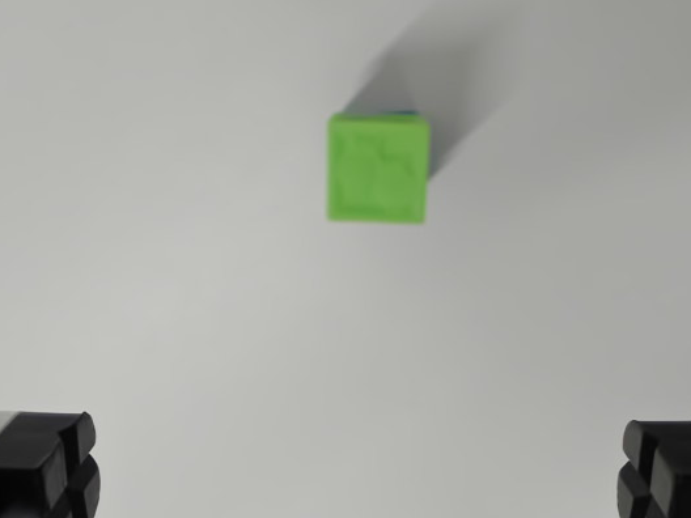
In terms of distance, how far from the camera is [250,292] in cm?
49.0

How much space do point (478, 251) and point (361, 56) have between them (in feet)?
0.516

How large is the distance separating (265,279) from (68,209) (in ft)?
0.475

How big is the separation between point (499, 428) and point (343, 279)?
171mm

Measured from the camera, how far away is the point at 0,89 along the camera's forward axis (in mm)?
456

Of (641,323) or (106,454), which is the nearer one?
(641,323)

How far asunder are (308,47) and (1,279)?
27.8 cm

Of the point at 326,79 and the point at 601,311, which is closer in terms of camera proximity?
the point at 326,79

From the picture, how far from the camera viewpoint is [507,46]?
431 mm

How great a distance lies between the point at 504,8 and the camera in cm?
42.5

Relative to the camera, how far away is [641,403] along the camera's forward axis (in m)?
0.501

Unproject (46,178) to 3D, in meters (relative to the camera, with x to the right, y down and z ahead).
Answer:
(-0.207, -0.056, 0.472)

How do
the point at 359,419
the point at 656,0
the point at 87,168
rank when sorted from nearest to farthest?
the point at 656,0
the point at 87,168
the point at 359,419

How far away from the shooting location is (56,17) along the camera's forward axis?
44.1cm

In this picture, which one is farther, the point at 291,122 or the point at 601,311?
the point at 601,311

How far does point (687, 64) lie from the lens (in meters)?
0.429

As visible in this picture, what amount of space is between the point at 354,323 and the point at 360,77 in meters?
0.177

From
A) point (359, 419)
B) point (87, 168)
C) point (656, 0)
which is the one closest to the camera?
point (656, 0)

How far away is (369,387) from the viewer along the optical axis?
508mm

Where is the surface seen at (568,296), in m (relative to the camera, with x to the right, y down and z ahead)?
(0.163, 0.027, 0.479)

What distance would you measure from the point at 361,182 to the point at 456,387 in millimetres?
217

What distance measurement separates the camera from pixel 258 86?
447 millimetres

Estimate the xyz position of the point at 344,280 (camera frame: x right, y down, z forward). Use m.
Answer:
(0.000, 0.016, 0.484)
